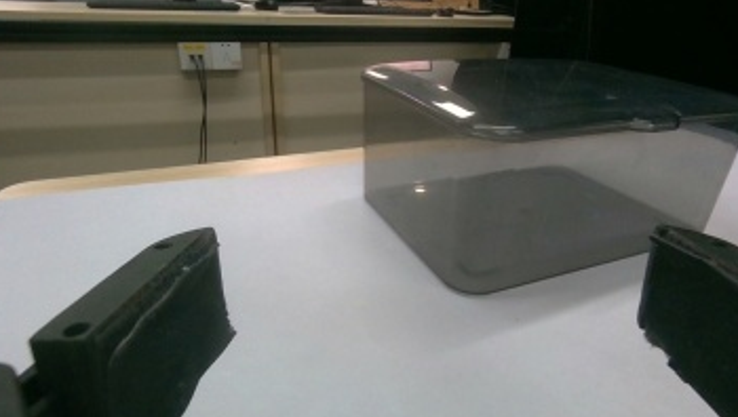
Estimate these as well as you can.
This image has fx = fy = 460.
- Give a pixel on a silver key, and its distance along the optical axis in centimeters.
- The camera can't see the silver key from here.
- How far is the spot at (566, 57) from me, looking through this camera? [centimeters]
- The distance from the camera to the spot at (566, 57) is 144.4 cm.
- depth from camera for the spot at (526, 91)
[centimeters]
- In this image, the depth of the spot at (526, 91) is roughly 27.9 cm.
